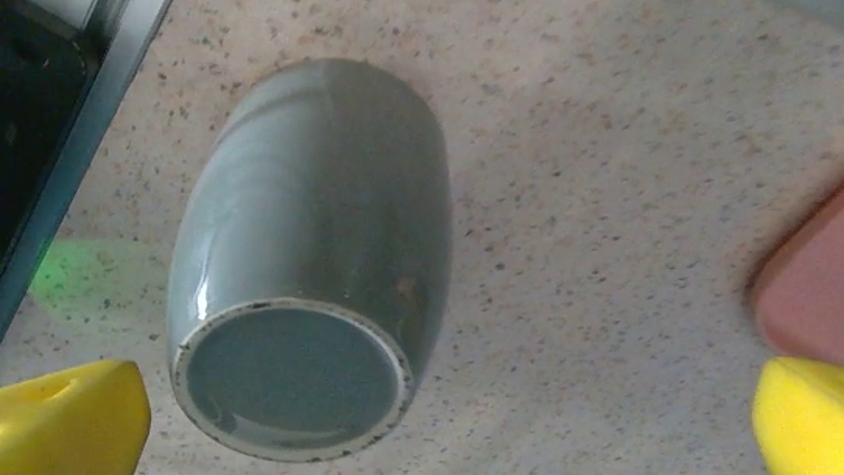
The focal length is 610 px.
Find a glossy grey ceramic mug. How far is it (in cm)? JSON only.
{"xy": [309, 276], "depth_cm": 12.3}
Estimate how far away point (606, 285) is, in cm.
25.5
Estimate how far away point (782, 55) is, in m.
0.21
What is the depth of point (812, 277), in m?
0.25
